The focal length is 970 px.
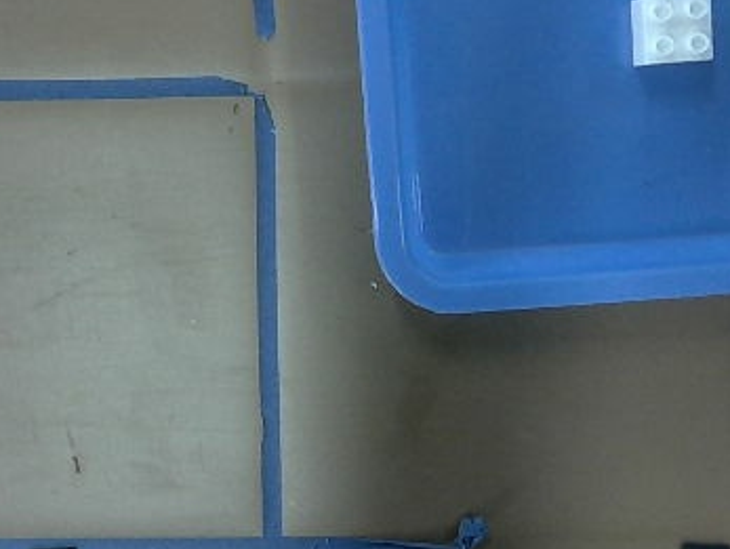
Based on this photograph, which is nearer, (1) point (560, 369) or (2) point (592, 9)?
(2) point (592, 9)

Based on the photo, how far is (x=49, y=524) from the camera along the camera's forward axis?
1.689 feet

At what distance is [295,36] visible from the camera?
0.475 metres

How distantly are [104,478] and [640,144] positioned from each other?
323 mm

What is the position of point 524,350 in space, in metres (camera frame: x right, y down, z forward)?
(0.081, 0.038, 0.504)

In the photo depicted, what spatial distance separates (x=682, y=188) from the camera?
49.0cm

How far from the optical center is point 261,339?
500mm

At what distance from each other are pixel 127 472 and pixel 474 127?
252 millimetres

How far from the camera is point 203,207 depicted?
489 millimetres

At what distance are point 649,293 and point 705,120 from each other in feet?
0.305

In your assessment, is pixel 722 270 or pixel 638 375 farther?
pixel 638 375

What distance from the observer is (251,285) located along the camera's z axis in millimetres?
496

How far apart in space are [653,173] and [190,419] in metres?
0.265

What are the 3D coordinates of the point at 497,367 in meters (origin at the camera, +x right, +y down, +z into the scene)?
(0.067, 0.047, 0.505)

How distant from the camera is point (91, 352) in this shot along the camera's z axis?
50.0cm

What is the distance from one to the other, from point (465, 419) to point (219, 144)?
0.619 feet

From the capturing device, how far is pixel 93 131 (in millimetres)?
481

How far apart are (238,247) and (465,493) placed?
0.173 metres

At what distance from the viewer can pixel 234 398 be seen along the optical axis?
1.658 feet

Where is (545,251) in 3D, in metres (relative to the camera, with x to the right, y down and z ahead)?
(0.090, -0.012, 0.493)
